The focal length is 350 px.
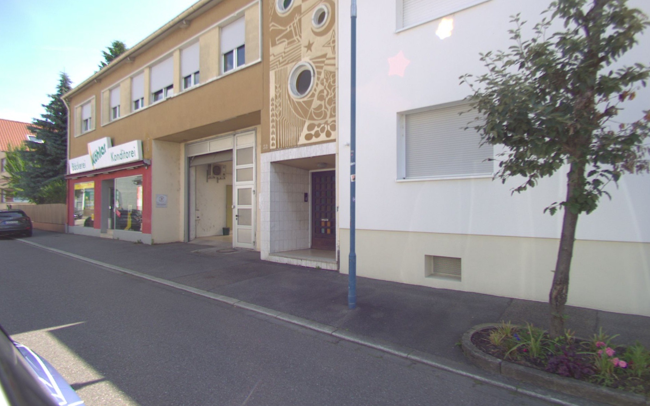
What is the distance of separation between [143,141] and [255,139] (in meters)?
5.65

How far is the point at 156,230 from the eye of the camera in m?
13.3

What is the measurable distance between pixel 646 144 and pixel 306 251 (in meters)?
7.68

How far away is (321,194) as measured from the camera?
10581mm

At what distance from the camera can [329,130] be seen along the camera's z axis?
7773 millimetres

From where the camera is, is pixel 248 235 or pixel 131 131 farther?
pixel 131 131

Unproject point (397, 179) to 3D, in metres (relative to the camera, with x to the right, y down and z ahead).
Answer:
(1.36, -0.43, 6.55)

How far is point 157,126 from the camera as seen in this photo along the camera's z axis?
13.0 metres

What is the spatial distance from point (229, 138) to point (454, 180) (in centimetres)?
838

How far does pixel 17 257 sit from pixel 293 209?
29.5ft

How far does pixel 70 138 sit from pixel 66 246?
8.77 m

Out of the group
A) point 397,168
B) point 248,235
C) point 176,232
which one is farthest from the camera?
point 176,232

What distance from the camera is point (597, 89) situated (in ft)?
9.19

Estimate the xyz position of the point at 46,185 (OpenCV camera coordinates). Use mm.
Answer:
(-17424, -1044, 21655)

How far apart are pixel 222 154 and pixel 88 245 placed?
6.77 meters

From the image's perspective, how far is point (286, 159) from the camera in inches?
340

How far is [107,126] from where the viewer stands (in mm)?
16152

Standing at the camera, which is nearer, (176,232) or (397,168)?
(397,168)

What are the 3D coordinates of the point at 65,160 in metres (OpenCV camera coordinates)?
(-16.38, -2.62, 21.84)

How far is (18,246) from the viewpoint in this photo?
1457 centimetres

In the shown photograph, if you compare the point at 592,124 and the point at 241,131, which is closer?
the point at 592,124

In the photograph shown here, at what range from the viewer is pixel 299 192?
970cm

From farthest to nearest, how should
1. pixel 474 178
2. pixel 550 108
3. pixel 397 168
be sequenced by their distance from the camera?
pixel 397 168 > pixel 474 178 > pixel 550 108
